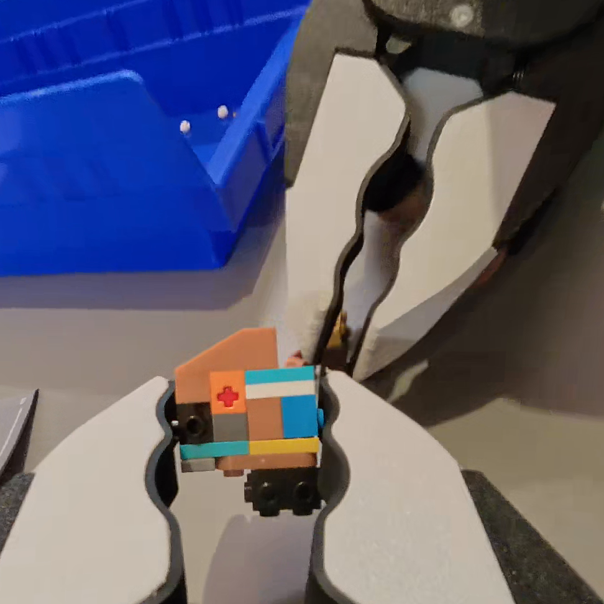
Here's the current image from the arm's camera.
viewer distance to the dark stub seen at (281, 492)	10.7 cm.
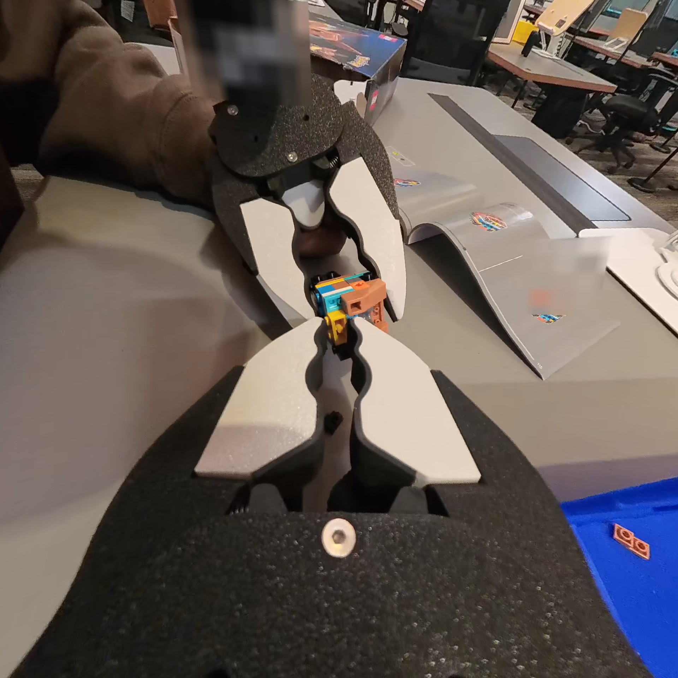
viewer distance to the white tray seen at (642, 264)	32.6 cm.
